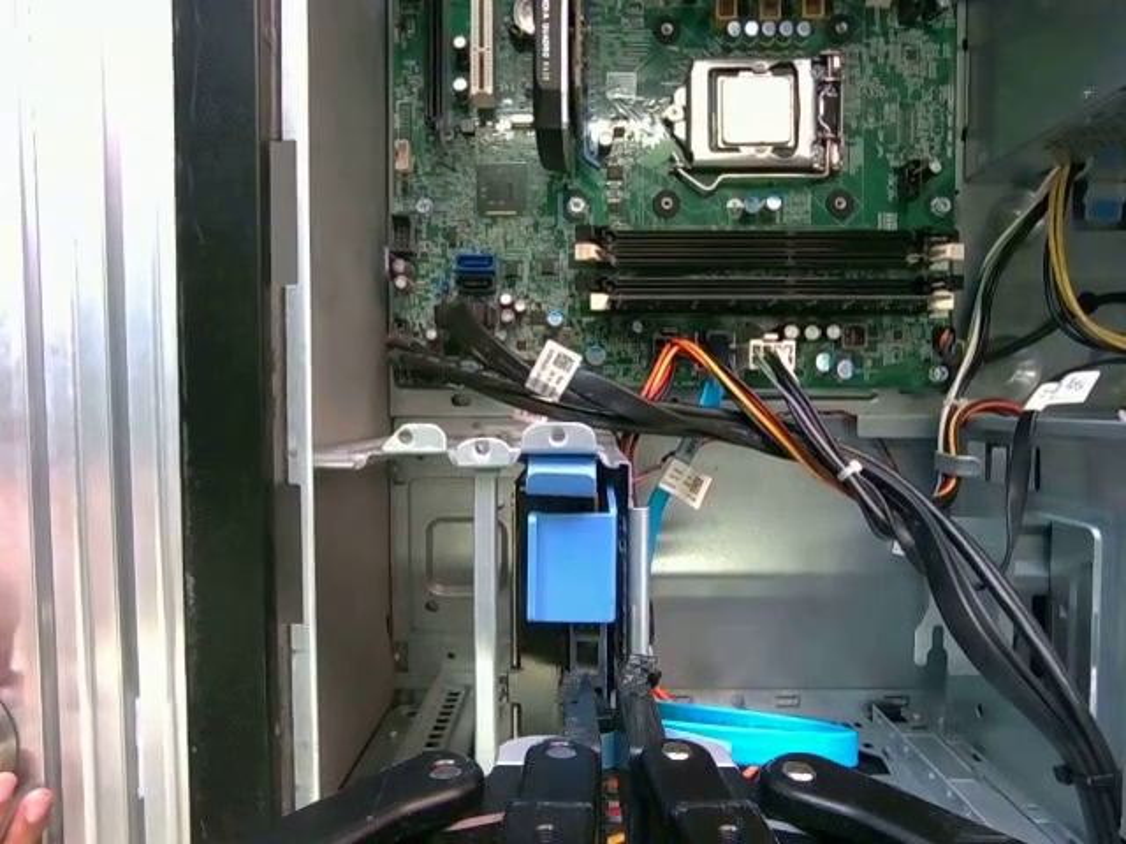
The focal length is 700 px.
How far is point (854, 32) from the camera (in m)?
0.30
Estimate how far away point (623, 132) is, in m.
0.30
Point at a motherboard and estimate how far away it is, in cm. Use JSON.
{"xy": [627, 174], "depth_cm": 30.1}
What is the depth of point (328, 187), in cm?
21.5
